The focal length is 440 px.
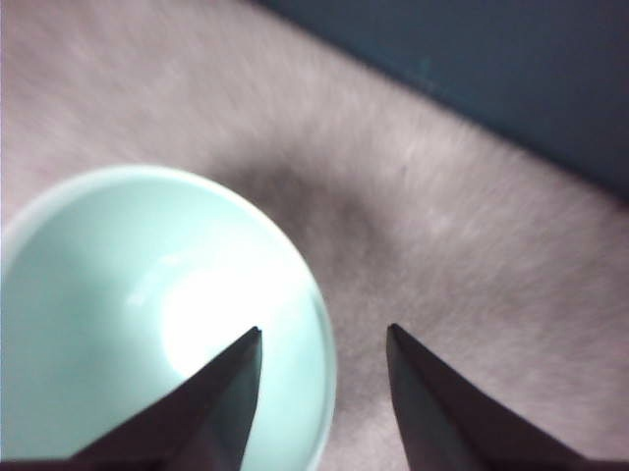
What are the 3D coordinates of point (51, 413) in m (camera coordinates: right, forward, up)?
(-0.097, 0.159, -0.064)

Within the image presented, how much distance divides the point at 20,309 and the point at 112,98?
102 mm

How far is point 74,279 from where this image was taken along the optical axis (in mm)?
161

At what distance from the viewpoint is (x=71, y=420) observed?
162 mm

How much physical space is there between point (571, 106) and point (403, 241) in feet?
0.256

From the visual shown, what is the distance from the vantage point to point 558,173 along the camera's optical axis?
16.6cm

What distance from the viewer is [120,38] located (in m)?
0.203

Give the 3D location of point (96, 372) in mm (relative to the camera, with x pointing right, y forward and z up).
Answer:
(-89, 176, -55)

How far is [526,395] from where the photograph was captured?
163mm

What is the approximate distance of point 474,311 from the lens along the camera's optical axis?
16.8 cm

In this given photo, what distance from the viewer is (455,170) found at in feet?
0.566

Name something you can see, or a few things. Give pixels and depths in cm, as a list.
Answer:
- dark tray [491, 69]: 16.8 cm
- grey worktop [462, 246]: 17.1 cm

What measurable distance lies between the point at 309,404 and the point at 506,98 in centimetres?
13.0

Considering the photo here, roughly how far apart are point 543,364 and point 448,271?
47mm

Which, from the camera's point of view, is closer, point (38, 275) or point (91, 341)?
point (38, 275)

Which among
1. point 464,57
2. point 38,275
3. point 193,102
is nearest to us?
point 38,275

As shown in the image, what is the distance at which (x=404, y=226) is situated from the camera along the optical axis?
175mm

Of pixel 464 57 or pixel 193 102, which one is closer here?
pixel 464 57
